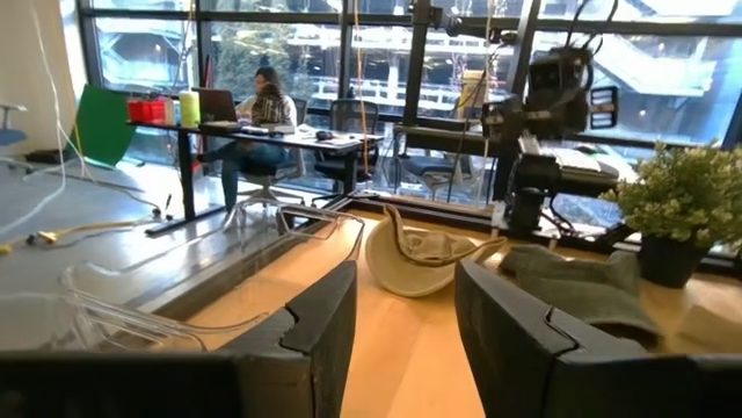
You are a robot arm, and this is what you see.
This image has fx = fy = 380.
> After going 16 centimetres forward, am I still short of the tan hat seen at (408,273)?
Yep
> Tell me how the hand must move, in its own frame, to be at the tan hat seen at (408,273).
Right: 3.6 centimetres / down: 20.1 centimetres / forward: 36.4 centimetres
